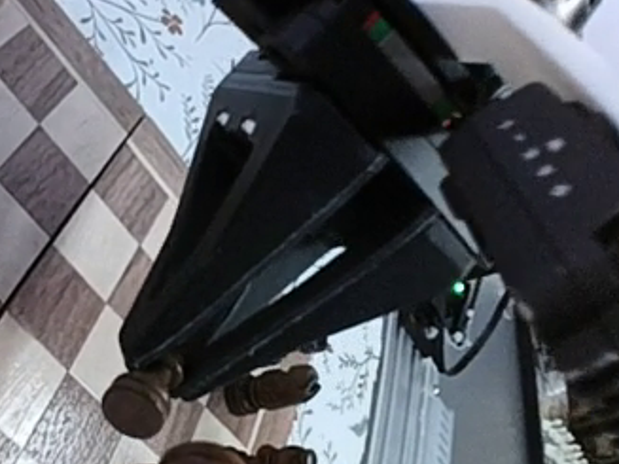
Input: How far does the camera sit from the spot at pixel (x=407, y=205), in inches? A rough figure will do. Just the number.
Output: 6
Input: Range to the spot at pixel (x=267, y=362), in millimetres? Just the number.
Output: 155
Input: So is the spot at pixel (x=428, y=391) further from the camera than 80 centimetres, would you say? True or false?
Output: False
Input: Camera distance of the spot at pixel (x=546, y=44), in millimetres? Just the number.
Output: 94
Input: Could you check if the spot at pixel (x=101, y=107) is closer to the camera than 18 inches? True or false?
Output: True
